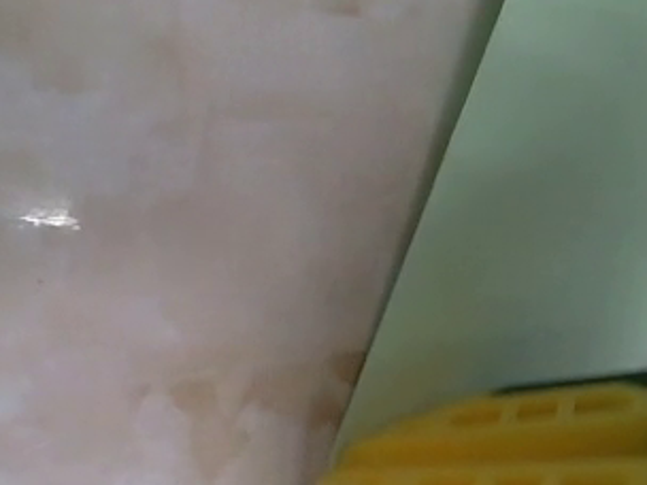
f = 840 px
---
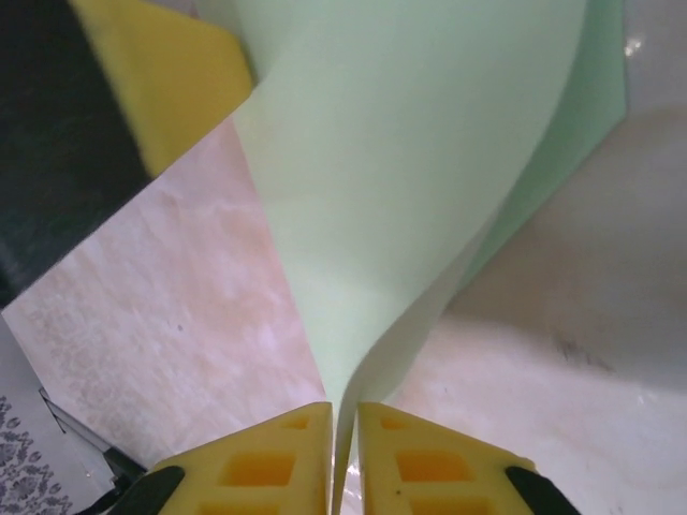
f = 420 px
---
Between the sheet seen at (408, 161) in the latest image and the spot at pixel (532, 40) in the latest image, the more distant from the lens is the sheet seen at (408, 161) in the latest image.
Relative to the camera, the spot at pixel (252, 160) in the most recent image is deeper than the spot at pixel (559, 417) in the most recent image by 0.027 metres.
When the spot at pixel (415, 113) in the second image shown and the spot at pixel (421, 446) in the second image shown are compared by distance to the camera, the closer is the spot at pixel (421, 446) in the second image shown.
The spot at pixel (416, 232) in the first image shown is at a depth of 0.182 metres.
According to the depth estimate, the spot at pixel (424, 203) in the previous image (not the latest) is 0.182 metres from the camera.
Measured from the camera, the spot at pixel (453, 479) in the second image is 0.069 metres away.
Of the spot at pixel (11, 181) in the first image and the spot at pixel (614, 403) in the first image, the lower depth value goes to the spot at pixel (11, 181) in the first image.
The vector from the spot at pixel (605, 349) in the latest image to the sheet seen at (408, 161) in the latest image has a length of 0.059 metres.
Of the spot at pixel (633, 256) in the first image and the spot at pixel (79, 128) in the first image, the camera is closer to the spot at pixel (79, 128) in the first image.
